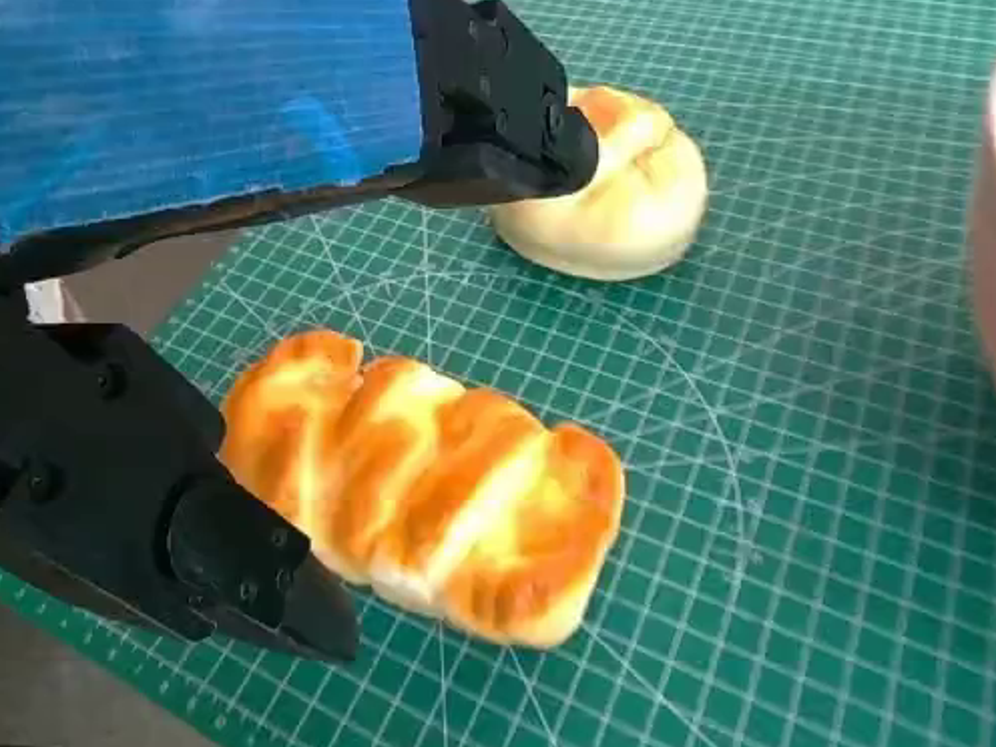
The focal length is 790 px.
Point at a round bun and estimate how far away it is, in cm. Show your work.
Position in the image: (609, 195)
Edge pixels: (558, 272), (667, 113)
Size in the image = √((667 − 558)² + (272 − 113)²) = 193 px
True size ≈ 6.7 cm
Distance from the camera = focal length × true size ÷ size in the image = 790 × 6.7 ÷ 193 = 27.4 cm
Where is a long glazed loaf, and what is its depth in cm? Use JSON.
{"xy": [424, 484], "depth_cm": 19.1}
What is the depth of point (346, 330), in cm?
28.4
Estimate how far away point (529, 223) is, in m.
0.27
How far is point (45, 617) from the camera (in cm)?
22.6
